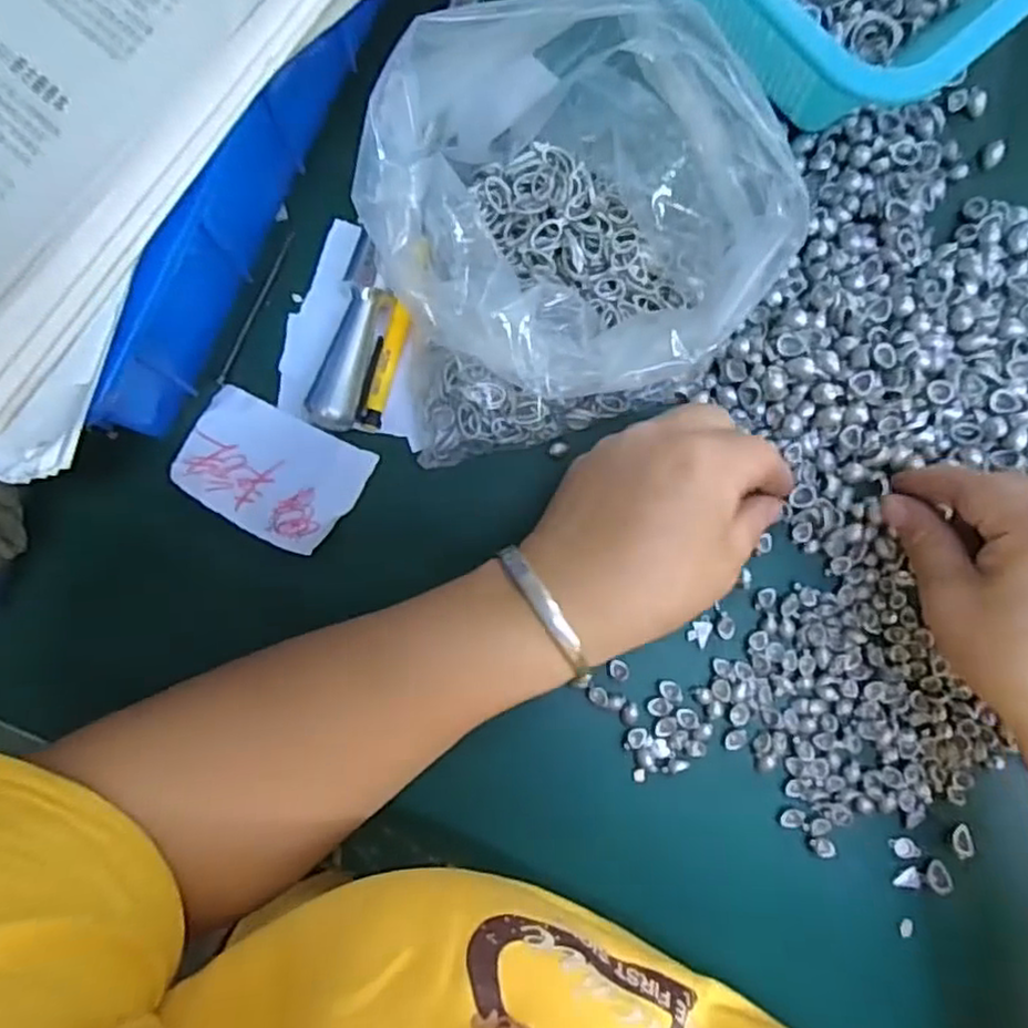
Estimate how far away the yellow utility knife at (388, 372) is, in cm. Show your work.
Opposite edges: (404, 305), (365, 429)
Real span across the line of sight ≈ 5.8 cm
Span in the image = √((404 − 365)² + (429 − 305)²) = 130 px
Focal length ≈ 740 px
Depth = focal length × real span ÷ span in the image = 740 × 5.8 ÷ 130 = 33.0 cm
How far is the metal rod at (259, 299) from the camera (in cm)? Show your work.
Opposite edges: (292, 233), (218, 386)
Real span across the line of sight ≈ 7.5 cm
Span in the image = √((292 − 218)² + (386 − 233)²) = 170 px
Depth = focal length × real span ÷ span in the image = 740 × 7.5 ÷ 170 = 32.6 cm
